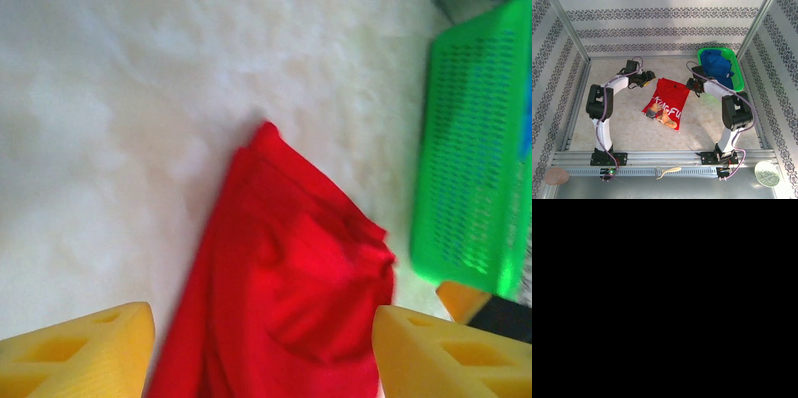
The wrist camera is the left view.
Input: By how much, and which way, is the shirt @ (291, 290) off to the side of the gripper? (in centimeters)
Output: 1.8 cm right.
Input: Advance the TCP 21 cm along its approach direction: would it remain short of the shirt @ (291, 290)? Answer yes or no.
Output: No.
